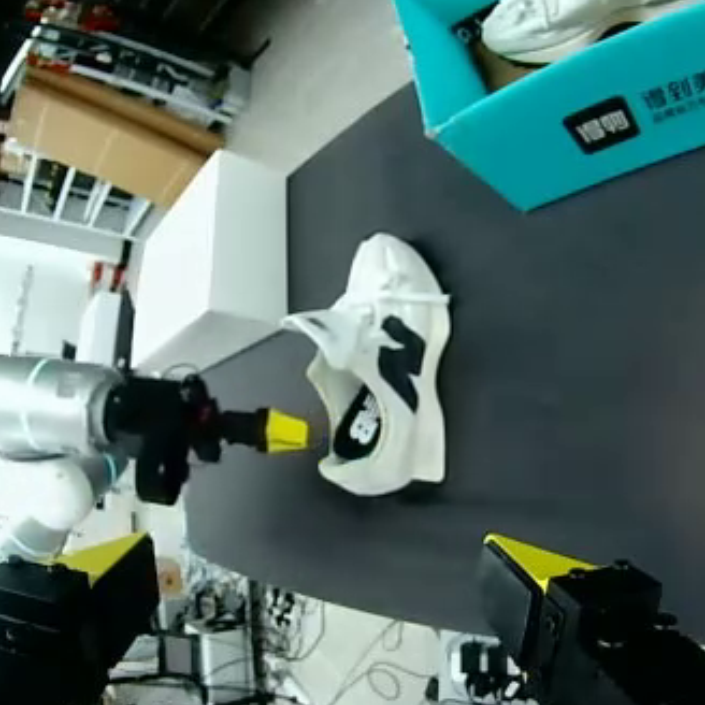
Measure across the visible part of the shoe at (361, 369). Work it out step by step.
Actual size: about 14.0 cm
Endpoints: (312, 382), (443, 349)
Size in the image = sqrt((443 - 312)^2 + (382 - 349)^2) = 135 px
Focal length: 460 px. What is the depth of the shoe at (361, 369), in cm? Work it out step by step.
Distance from the camera = focal length * actual size / size in the image = 460 * 14.0 / 135 = 47.7 cm
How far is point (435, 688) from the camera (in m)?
1.168
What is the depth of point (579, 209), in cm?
35.7
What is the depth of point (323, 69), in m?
2.249
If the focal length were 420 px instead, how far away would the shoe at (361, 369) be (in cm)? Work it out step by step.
Distance from the camera = focal length * actual size / size in the image = 420 * 14.0 / 135 = 43.6 cm
